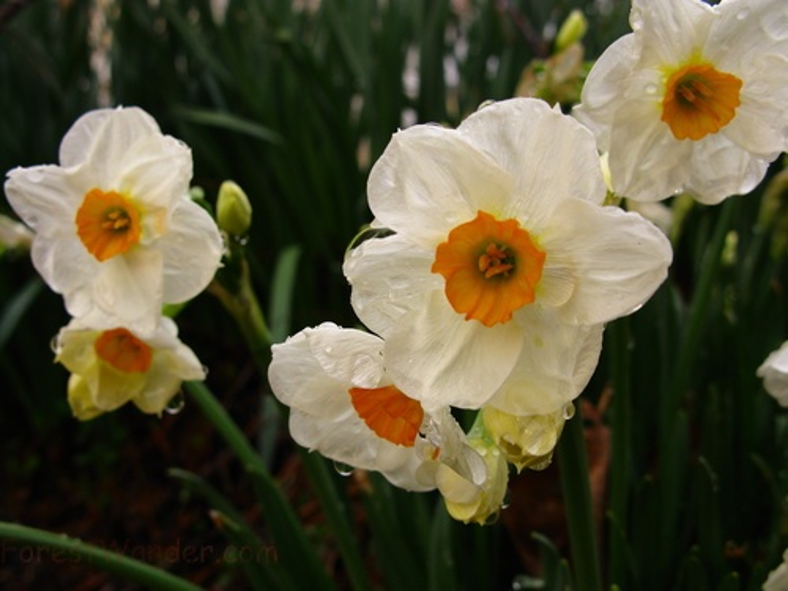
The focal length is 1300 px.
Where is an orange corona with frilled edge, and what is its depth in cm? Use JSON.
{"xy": [489, 268], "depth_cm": 16.5}
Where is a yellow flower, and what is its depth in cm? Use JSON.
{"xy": [123, 367], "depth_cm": 21.3}
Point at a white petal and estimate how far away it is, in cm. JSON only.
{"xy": [536, 156], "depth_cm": 16.1}
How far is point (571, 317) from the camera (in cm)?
16.1
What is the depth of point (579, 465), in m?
0.182
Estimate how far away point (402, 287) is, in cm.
16.4
